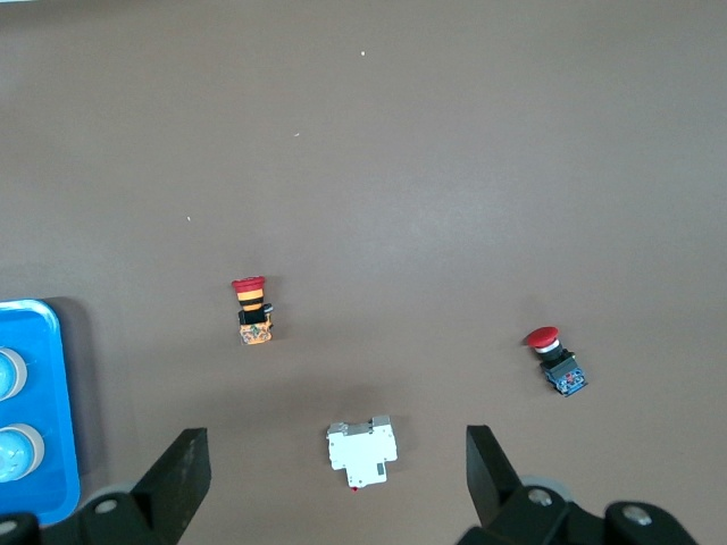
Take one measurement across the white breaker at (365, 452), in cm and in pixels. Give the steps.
True size ≈ 7.5 cm
Opposite edges: (331, 458), (395, 448)
Size in the image = √((395 - 331)² + (458 - 448)²) = 65 px
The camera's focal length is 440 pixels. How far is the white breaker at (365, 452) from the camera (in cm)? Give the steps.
Distance = focal length · true size / size in the image = 440 · 7.5 / 65 = 50.8 cm
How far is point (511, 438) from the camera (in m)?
0.544
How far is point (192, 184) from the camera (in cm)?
53.4
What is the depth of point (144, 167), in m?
0.533
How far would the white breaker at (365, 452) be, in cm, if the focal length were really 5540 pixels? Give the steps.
Distance = focal length · true size / size in the image = 5540 · 7.5 / 65 = 639.2 cm
